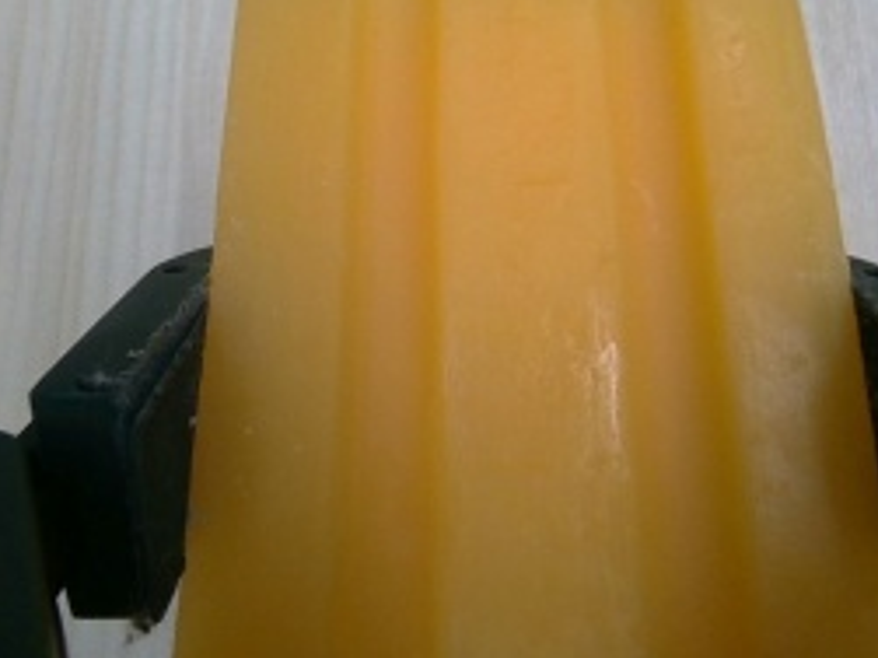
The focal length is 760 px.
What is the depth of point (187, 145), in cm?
18.4
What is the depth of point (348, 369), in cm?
7.6
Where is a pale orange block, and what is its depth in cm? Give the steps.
Position in the image: (536, 453)
Opposite edges: (215, 297), (848, 297)
Span in the image = 848 - 215 = 633 px
Real span ≈ 6.5 cm
Depth = focal length · real span / span in the image = 760 · 6.5 / 633 = 7.8 cm
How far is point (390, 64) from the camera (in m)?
0.084
